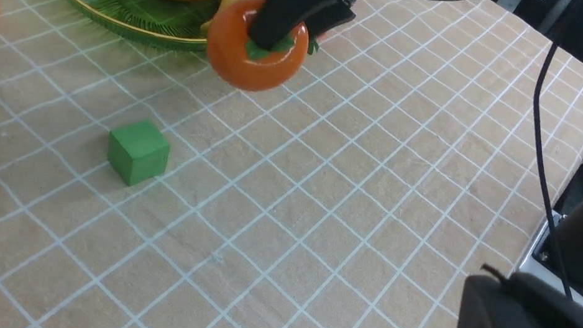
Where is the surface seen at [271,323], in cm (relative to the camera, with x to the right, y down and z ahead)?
(-1.5, 12.3, 43.2)

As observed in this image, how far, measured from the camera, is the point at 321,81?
68.0 centimetres

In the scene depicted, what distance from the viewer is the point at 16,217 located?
1.378ft

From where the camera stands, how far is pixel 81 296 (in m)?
0.395

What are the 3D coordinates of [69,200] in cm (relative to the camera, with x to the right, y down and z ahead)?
(-17.7, 3.0, 44.5)

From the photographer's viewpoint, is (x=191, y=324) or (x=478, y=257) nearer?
(x=191, y=324)

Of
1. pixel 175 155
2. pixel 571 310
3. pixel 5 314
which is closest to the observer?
pixel 571 310

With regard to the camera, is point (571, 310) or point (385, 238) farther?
point (385, 238)

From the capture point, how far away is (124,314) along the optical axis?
0.397 metres

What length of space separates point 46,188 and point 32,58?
6.40 inches

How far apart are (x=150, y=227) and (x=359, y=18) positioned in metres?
0.499

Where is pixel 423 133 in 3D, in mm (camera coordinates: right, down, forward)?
(158, -37, 675)

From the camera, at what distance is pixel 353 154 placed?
605mm

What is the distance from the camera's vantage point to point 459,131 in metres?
0.702

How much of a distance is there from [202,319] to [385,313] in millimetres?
158

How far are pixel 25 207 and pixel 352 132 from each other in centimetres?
34.5

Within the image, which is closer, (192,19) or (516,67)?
(192,19)

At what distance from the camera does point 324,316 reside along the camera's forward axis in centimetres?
45.3

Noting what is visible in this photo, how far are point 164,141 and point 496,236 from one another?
0.353m

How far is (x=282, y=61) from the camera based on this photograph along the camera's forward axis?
1.570ft

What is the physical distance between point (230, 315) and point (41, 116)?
0.246 meters

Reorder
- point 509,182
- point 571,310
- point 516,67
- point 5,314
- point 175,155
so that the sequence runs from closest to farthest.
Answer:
1. point 571,310
2. point 5,314
3. point 175,155
4. point 509,182
5. point 516,67

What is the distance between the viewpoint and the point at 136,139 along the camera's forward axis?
1.536 feet
